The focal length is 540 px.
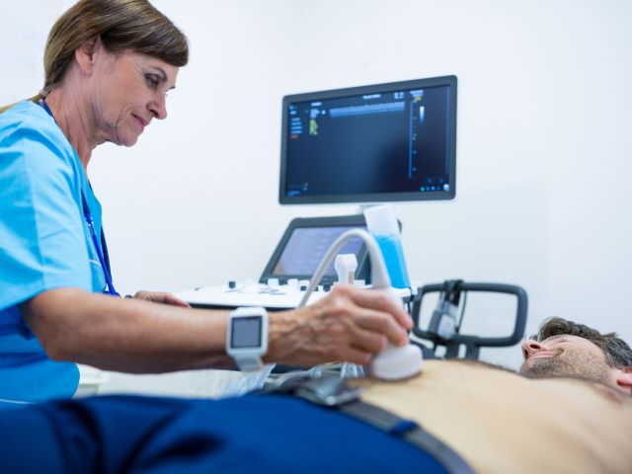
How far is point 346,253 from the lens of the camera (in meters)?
1.67

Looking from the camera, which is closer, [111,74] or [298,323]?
[298,323]

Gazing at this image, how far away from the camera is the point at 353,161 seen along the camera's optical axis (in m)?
1.87

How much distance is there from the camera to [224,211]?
233cm

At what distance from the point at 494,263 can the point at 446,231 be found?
22 centimetres

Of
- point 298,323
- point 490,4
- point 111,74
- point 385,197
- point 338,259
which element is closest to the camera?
point 298,323

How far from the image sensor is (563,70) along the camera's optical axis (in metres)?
1.97

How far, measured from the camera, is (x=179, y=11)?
7.19 feet

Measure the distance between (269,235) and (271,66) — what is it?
78 centimetres

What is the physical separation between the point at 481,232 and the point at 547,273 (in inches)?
11.0

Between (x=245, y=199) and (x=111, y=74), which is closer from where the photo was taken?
(x=111, y=74)

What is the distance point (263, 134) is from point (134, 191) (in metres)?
0.67

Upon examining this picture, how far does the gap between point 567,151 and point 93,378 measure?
198 cm

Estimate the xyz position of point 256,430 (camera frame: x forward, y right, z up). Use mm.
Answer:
(486, -54, -175)

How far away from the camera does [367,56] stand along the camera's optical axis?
2.40 meters

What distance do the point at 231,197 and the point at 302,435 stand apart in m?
1.92

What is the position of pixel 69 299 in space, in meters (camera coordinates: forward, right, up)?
(0.75, -0.35, -0.09)

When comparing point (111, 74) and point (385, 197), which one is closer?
point (111, 74)

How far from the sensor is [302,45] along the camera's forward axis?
258 cm

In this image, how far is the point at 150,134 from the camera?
2.14 meters

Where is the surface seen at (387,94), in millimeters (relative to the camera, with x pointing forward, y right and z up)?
(1819, 243, 484)

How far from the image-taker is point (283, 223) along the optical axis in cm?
250

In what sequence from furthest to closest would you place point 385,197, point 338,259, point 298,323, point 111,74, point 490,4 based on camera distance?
point 490,4 → point 385,197 → point 338,259 → point 111,74 → point 298,323
